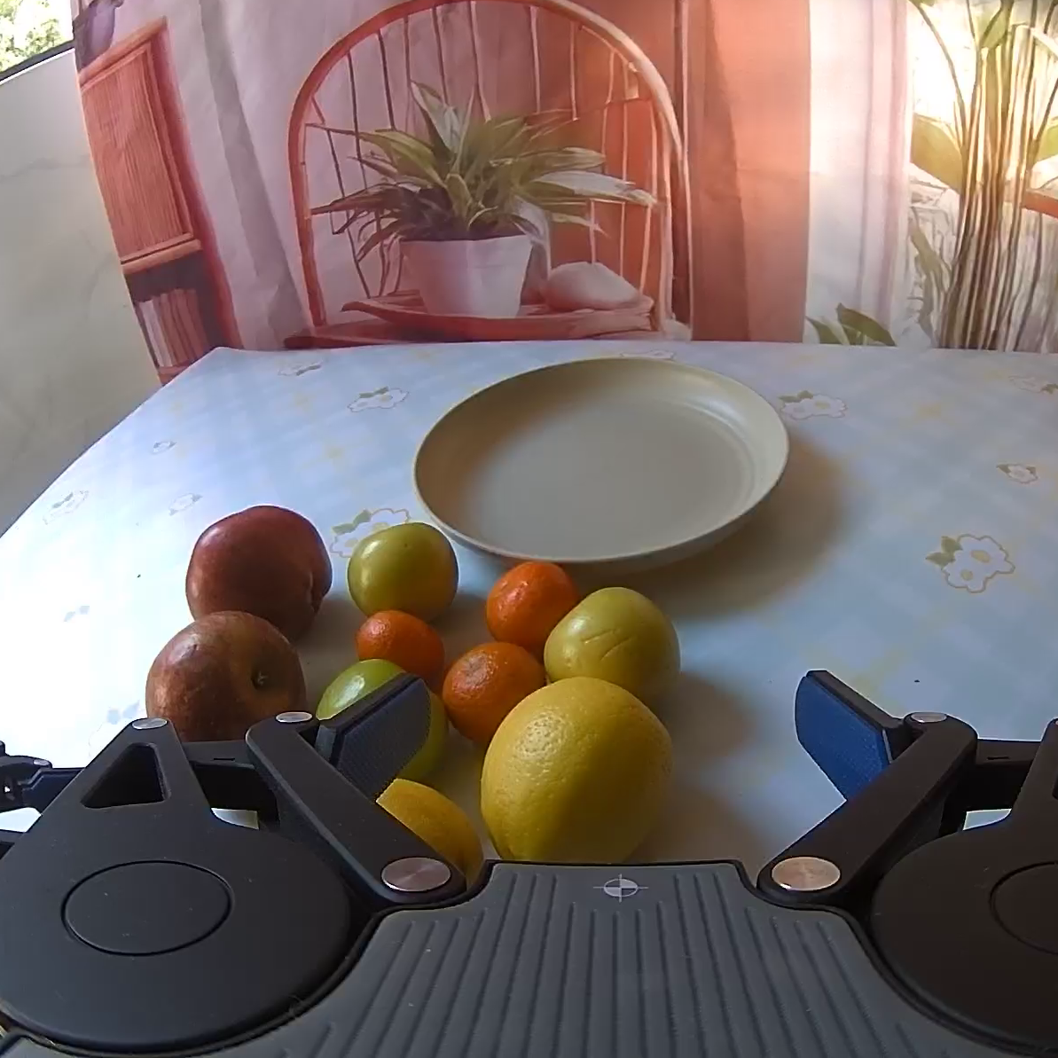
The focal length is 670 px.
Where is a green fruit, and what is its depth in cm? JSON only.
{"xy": [399, 568], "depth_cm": 25.8}
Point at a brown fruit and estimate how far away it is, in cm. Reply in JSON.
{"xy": [261, 560], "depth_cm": 24.8}
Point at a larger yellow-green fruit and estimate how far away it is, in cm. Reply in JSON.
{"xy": [576, 771], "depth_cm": 16.7}
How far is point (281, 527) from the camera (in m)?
0.262
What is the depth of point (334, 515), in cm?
35.4
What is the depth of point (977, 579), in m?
0.278
